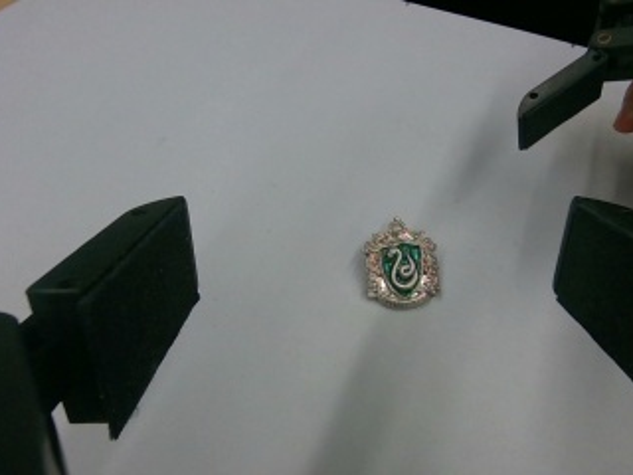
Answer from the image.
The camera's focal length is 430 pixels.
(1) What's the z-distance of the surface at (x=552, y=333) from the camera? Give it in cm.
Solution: Approximately 17.9 centimetres.
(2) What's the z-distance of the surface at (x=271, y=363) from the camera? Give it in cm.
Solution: Approximately 17.5 centimetres.
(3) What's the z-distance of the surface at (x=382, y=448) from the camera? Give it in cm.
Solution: Approximately 15.6 centimetres.
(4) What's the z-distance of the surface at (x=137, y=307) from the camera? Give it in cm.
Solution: Approximately 7.6 centimetres.
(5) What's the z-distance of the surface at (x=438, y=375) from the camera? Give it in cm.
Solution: Approximately 17.1 centimetres.
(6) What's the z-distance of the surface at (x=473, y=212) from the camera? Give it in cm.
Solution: Approximately 21.6 centimetres.
